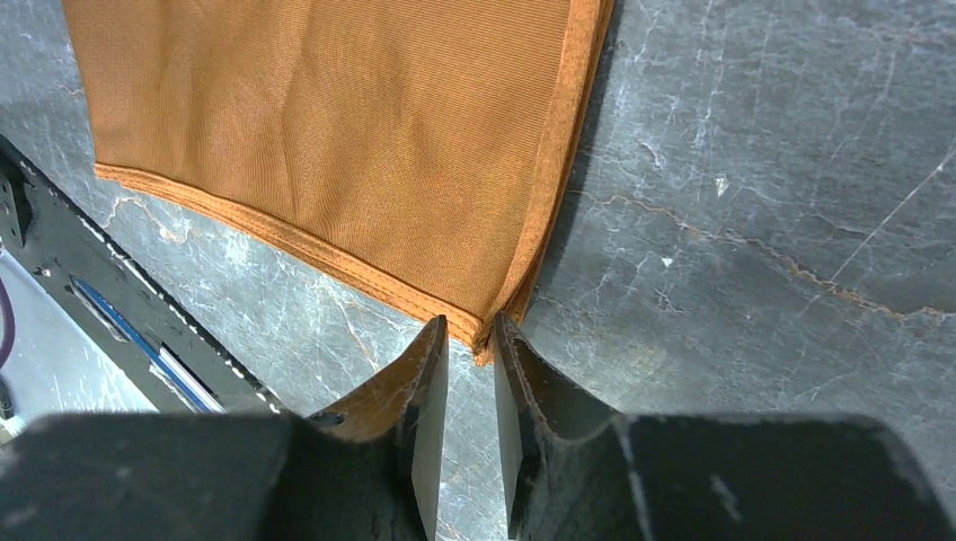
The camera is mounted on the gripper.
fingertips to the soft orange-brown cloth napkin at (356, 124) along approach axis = 0.067 meters
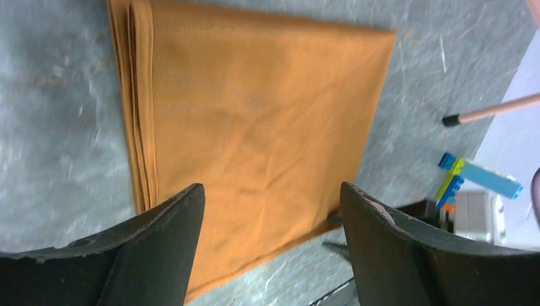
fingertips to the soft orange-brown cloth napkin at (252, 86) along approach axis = 0.090 meters
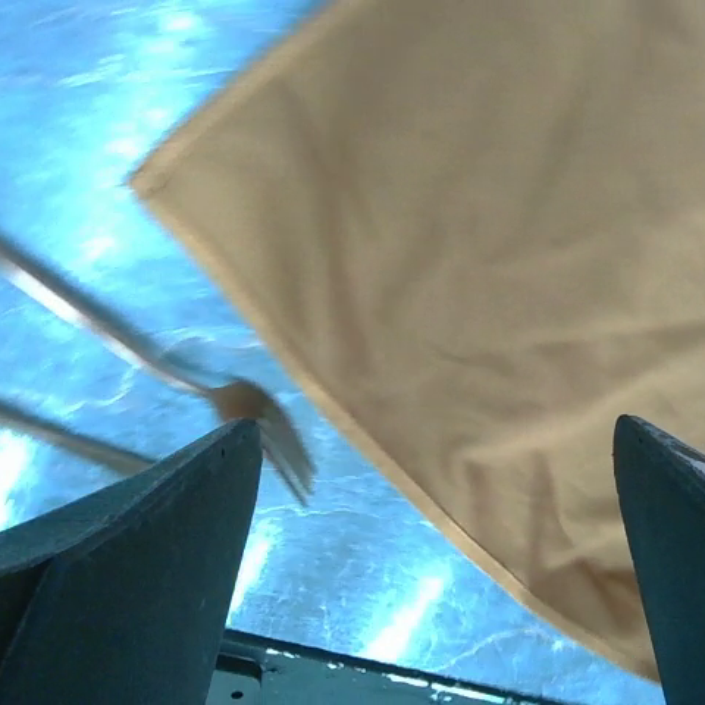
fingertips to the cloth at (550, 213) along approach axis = 0.122 meters
